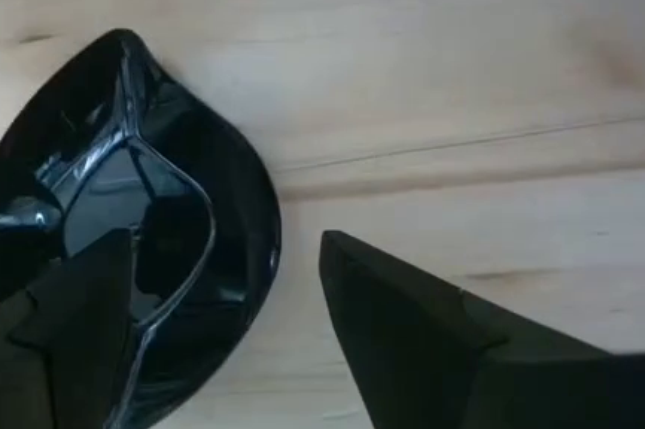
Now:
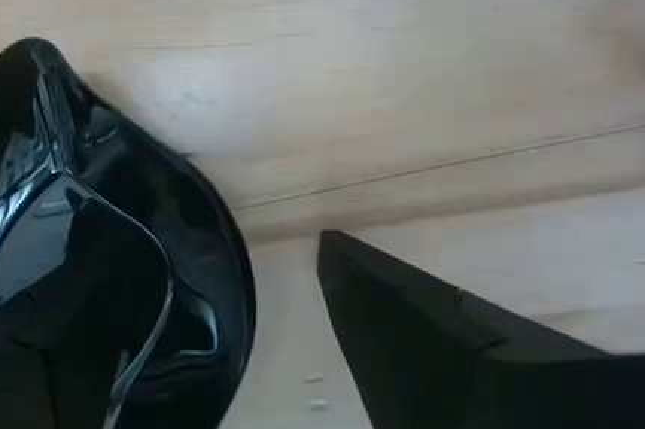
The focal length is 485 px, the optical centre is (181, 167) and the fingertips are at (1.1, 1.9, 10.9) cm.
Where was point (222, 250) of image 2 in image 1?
[258, 207]
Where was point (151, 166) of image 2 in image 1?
[204, 134]
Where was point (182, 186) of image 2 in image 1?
[229, 152]
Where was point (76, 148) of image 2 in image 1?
[145, 114]
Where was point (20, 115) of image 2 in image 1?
[105, 90]
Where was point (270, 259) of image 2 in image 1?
[296, 215]
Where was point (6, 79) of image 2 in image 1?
[98, 61]
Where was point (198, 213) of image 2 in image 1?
[241, 175]
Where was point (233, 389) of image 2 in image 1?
[249, 323]
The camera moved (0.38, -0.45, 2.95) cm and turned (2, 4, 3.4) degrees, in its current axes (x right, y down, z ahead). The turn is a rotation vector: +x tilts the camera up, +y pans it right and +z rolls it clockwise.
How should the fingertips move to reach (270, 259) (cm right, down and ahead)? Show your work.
Same point in image 1: (296, 215)
Lens distortion: small
With the camera's turn undone = (296, 215) rotated by (-2, -4, -3.4) degrees = (264, 226)
Disparity in y = 226 - 259 = -33 px
Pixels from centre = 226 - 167 = 59 px
Depth = (focal length * move down - pixels from centre * move ahead) / disparity = (485 * (-0.45) - 59 * 2.95) / (-33) = (-218.25 - 174.05) / (-33) = -392.3 / (-33) = 11.9 cm
Right of the camera = (x - centre x) * depth / focal length = (270 - 181) * 11.9 / 485 = 2.2 cm
Down from the camera = (y - centre y) * depth / focal length = (259 - 167) * 11.9 / 485 = 2.3 cm
From the fingertips = (right, down, depth) - fingertips = (2.2, 2.3, 11.9) - (1.1, 1.9, 10.9) = (1.1, 0.4, 1.0) cm
Would the fingertips close on that exact spot? maybe
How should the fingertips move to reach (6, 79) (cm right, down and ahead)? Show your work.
Same point in image 1: (98, 61)
Lens distortion: small
With the camera's turn undone = (98, 61) rotated by (-2, -4, -3.4) degrees = (58, 83)
Disparity in x = 58 - 6 = 52 px
Pixels from centre = 58 - 181 = -123 px
Depth = (focal length * move right - pixels from centre * move ahead) / disparity = (485 * 0.38 - (-123) * 2.95) / 52 = (184.3 - (-362.85)) / 52 = 547.15 / 52 = 10.5 cm
Right of the camera = (x - centre x) * depth / focal length = (6 - 181) * 10.5 / 485 = -3.8 cm
Down from the camera = (y - centre y) * depth / focal length = (79 - 167) * 10.5 / 485 = -1.9 cm
From the fingertips = (right, down, depth) - fingertips = (-3.8, -1.9, 10.5) - (1.1, 1.9, 10.9) = (-4.9, -3.8, -0.4) cm
Would the fingertips close on that exact spot? no
